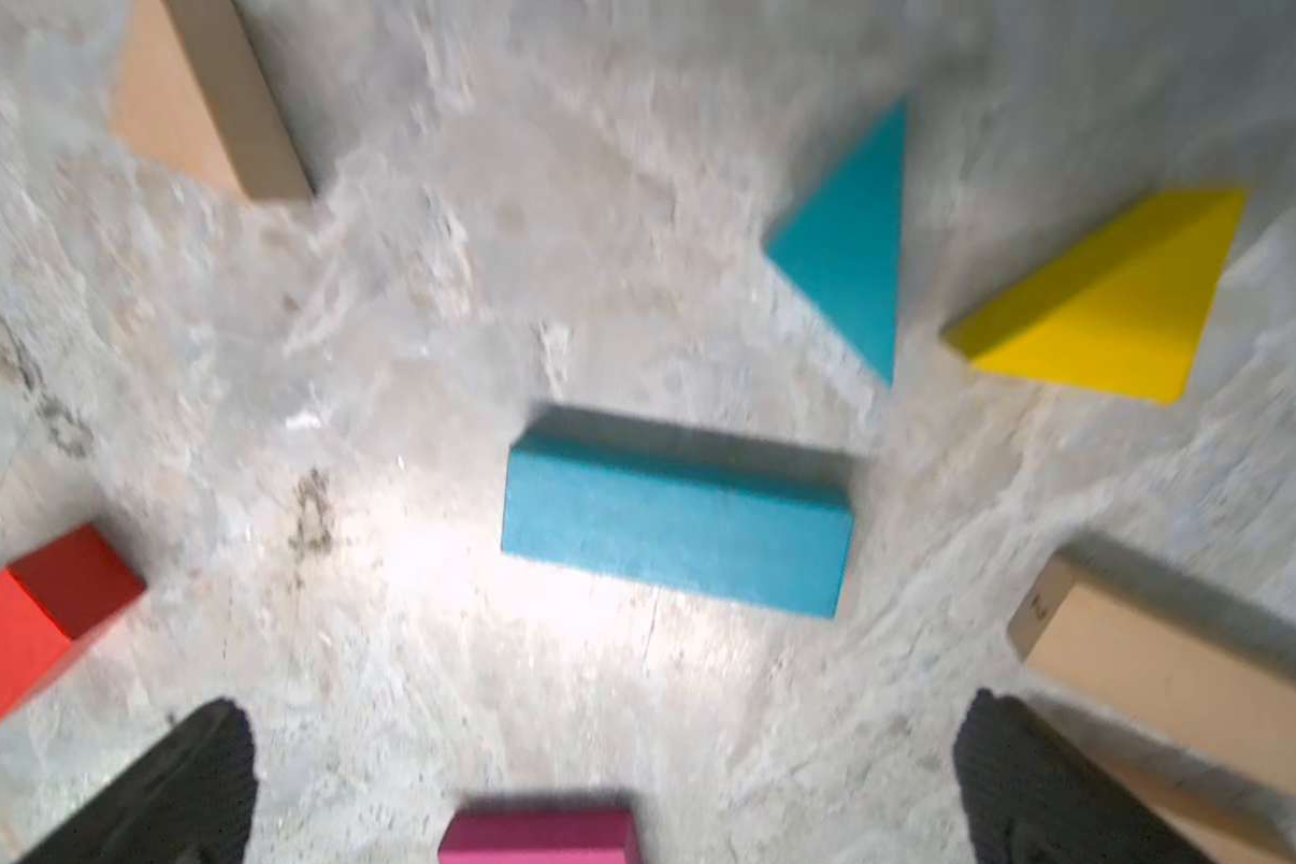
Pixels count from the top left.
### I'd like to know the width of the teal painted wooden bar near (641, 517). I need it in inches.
That'd be about 1.2 in.

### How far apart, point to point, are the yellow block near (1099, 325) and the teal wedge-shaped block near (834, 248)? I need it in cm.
Straight line: 5.6 cm.

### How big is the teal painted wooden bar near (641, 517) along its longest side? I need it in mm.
That's around 88 mm.

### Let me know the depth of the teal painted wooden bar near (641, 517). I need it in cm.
I'd say 18.9 cm.

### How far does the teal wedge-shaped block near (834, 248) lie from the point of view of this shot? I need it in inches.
Somewhere near 6.2 in.

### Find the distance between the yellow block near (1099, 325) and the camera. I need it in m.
Looks like 0.151 m.

